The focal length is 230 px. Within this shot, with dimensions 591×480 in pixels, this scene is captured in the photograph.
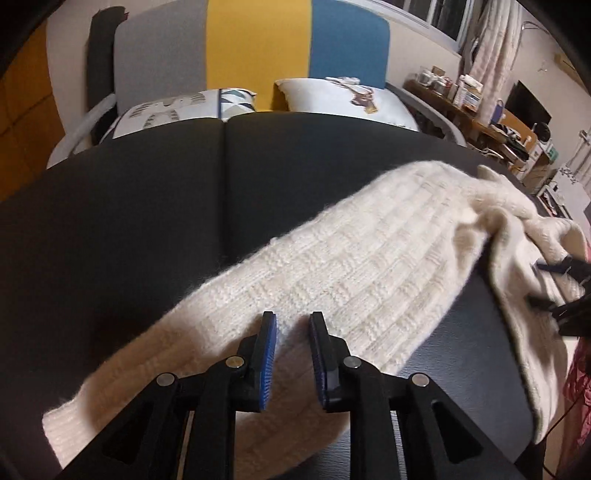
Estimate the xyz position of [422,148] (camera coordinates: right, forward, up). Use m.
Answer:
(0.231, 0.315, 0.192)

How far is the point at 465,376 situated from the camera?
12.2 centimetres

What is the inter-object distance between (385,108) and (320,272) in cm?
80.8

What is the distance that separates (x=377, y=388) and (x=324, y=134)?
0.307 m

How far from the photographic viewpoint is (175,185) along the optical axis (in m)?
0.205

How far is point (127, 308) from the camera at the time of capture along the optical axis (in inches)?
5.37

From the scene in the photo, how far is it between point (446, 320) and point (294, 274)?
13.0 cm

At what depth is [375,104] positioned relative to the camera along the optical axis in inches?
24.65

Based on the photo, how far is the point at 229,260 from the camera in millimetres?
165

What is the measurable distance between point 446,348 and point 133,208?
0.307 metres

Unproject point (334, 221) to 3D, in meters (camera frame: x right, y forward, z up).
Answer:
(0.032, 0.160, 0.026)

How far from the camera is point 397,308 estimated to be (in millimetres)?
130

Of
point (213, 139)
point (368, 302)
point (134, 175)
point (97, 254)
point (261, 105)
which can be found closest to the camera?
point (368, 302)

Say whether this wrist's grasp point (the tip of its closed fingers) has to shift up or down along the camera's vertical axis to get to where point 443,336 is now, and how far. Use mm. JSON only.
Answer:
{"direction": "down", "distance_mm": 26}

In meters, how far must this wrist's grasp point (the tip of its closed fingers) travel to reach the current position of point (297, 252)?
0.041

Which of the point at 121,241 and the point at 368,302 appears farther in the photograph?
the point at 121,241

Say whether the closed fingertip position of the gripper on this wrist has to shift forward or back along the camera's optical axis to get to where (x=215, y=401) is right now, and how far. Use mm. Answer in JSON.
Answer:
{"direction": "back", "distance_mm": 74}

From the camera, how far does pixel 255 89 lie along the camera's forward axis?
2.210 feet

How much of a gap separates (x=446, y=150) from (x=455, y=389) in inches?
17.53

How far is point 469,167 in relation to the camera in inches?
13.37

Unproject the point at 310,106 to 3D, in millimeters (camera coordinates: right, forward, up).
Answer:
(64, 599, 475)

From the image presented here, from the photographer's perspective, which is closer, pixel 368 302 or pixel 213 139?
pixel 368 302

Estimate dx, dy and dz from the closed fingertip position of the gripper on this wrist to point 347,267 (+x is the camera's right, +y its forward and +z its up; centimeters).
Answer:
(3.7, 1.1, 2.9)

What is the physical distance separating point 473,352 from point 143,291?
0.889ft

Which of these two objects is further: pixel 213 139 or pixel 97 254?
pixel 213 139

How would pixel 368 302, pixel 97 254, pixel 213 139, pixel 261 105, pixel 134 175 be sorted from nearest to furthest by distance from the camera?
pixel 368 302 → pixel 97 254 → pixel 134 175 → pixel 213 139 → pixel 261 105

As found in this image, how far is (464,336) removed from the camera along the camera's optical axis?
141 millimetres
